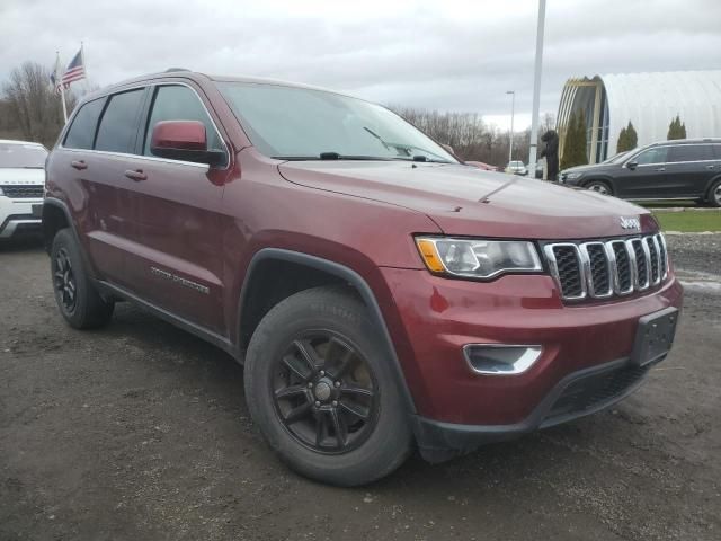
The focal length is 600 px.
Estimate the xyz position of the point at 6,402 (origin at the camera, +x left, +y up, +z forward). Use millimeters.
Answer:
(1903, -711, 3203)

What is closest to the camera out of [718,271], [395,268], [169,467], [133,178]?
[395,268]

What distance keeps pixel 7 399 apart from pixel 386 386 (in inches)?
90.9

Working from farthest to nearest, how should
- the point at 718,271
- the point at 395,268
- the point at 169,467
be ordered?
1. the point at 718,271
2. the point at 169,467
3. the point at 395,268

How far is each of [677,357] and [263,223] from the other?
307 cm

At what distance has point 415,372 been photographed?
2061 mm

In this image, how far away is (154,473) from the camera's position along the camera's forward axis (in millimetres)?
2508

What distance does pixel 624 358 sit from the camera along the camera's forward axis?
7.21 feet

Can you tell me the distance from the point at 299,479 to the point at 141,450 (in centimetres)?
78

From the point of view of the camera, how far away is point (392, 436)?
2.22 m

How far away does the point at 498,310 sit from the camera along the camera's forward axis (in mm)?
1987

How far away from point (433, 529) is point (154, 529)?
100cm

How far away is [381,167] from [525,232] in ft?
3.07

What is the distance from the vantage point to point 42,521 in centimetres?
218

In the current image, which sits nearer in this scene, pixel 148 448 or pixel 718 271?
pixel 148 448

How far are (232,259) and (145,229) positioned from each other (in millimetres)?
921

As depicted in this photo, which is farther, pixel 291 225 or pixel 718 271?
pixel 718 271

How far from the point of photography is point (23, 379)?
354 centimetres

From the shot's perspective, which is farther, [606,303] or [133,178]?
[133,178]

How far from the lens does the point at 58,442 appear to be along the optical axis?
2.77 m

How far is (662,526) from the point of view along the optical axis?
219 centimetres

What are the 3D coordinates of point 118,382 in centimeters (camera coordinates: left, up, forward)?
(142, -66, 351)

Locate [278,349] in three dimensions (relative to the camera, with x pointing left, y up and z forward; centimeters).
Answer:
(34, -33, 247)
